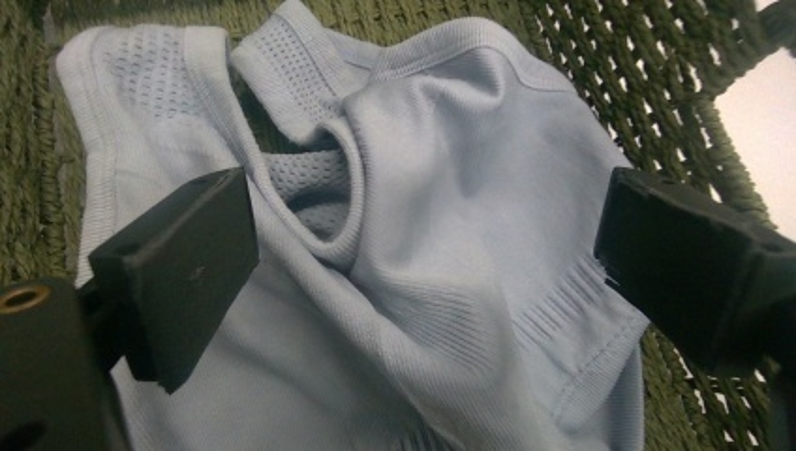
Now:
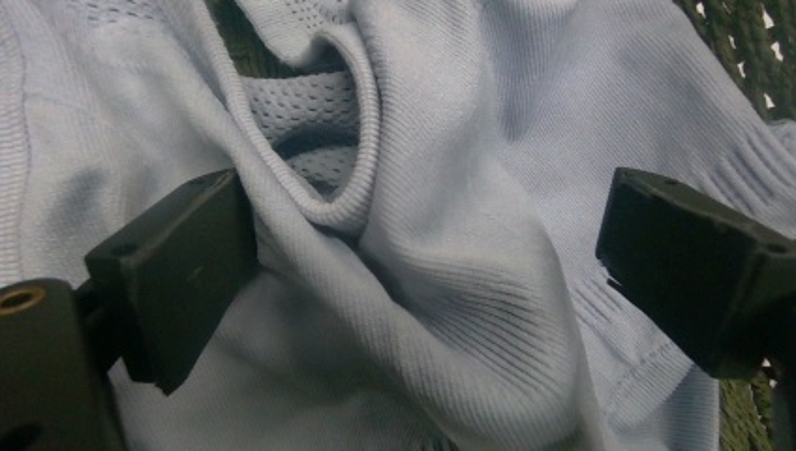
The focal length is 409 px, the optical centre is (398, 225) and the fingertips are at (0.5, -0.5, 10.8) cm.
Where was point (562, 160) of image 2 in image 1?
[506, 211]
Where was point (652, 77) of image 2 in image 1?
[567, 149]
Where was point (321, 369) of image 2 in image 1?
[321, 375]
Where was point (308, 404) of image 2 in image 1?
[310, 406]
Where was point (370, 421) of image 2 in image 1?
[359, 421]
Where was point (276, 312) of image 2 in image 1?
[285, 329]
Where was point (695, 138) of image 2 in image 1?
[600, 192]
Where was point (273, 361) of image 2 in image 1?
[282, 369]
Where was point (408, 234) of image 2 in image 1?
[386, 262]
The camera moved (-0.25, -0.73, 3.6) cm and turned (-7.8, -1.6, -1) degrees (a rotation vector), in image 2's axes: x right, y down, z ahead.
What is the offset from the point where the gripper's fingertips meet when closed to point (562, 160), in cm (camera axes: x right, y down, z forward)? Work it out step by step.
In image 1: (506, 211)
Lens distortion: small
Corrected for the turn = (506, 211) rotated by (7.8, 1.6, 1) degrees = (521, 156)
Shift in x = 521 − 562 = -41 px
Pixels from centre = 521 − 398 = 123 px
Depth = (focal length × move right − pixels from centre × move ahead) / shift = (409 × (-0.25) − 123 × 3.6) / (-41) = (-102.25 − 442.8) / (-41) = -545.05 / (-41) = 13.3 cm
Right of the camera = (x − centre x) × depth / focal length = (562 − 398) × 13.3 / 409 = 5.3 cm
Down from the camera = (y − centre y) × depth / focal length = (160 − 225) × 13.3 / 409 = -2.1 cm
From the fingertips = (right, down, depth) − fingertips = (5.3, -2.1, 13.3) − (0.5, -0.5, 10.8) = (4.8, -1.6, 2.5) cm
If I closed now, would that point be between the fingertips? no
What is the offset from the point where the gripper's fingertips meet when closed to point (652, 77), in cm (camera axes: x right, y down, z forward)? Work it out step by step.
In image 1: (567, 149)
Lens distortion: small
Corrected for the turn = (567, 149) rotated by (7.8, 1.6, 1) degrees = (589, 91)
Shift in x = 589 − 652 = -63 px
Pixels from centre = 589 − 398 = 191 px
Depth = (focal length × move right − pixels from centre × move ahead) / shift = (409 × (-0.25) − 191 × 3.6) / (-63) = (-102.25 − 687.6) / (-63) = -789.85 / (-63) = 12.5 cm
Right of the camera ≈ 7.9 cm
Down from the camera ≈ -4.6 cm
From the fingertips = (right, down, depth) − fingertips = (7.9, -4.6, 12.5) − (0.5, -0.5, 10.8) = (7.4, -4.1, 1.7) cm
If I closed now, would that point be between the fingertips? no
